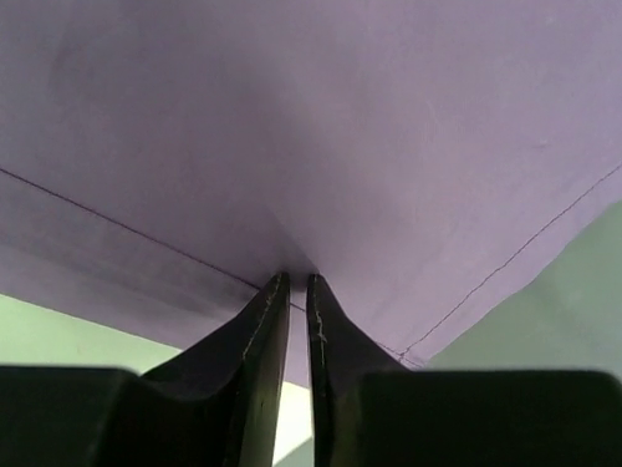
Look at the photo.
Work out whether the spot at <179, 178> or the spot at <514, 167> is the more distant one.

the spot at <514, 167>

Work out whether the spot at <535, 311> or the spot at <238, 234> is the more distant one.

the spot at <535, 311>

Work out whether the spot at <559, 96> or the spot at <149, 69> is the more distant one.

the spot at <559, 96>

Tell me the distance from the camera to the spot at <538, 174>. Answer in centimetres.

about 15.7 cm

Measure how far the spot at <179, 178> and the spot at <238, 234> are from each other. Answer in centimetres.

about 2.5 cm

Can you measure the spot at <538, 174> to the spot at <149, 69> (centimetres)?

about 12.3 cm

